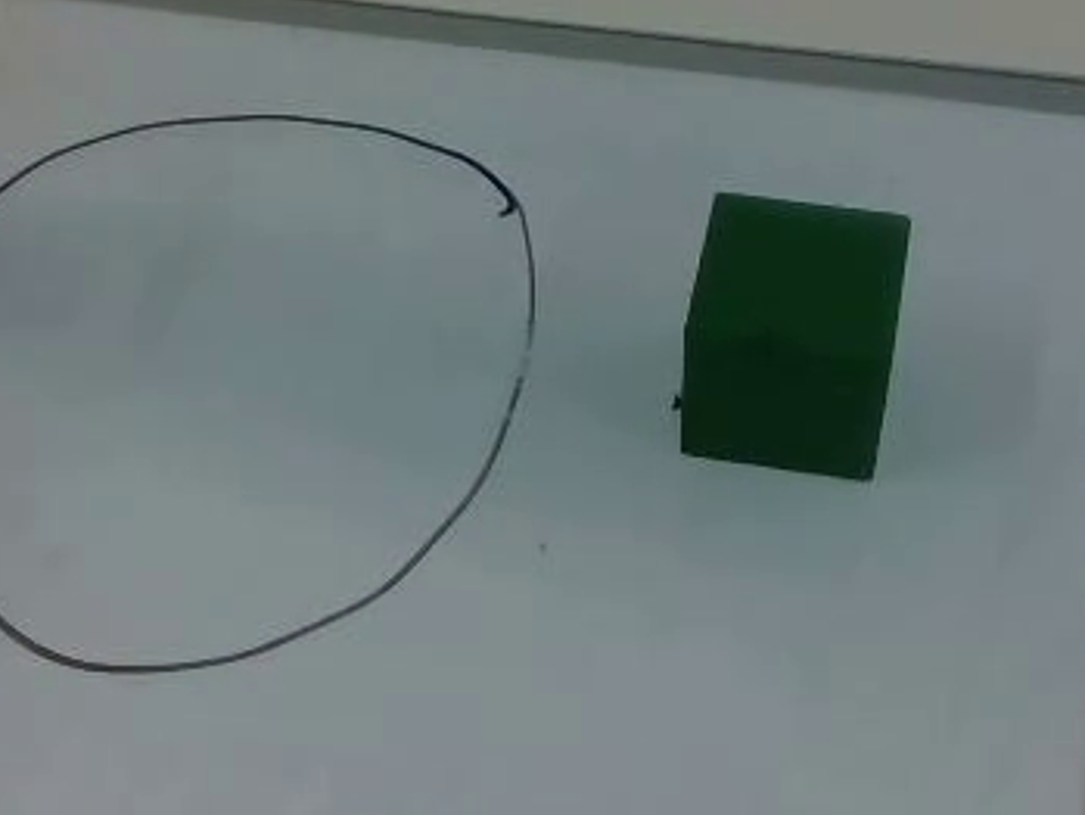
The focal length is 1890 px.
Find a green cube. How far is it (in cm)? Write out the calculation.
Position in the image: (791, 331)
Endpoints: (772, 464), (808, 205)
Apparent size = sqrt((808 - 772)^2 + (464 - 205)^2) = 261 px
Real size ≈ 6.5 cm
Distance from the camera = focal length * real size / apparent size = 1890 * 6.5 / 261 = 47.1 cm
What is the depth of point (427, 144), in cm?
57.2
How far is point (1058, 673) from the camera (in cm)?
43.6
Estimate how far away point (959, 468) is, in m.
0.478
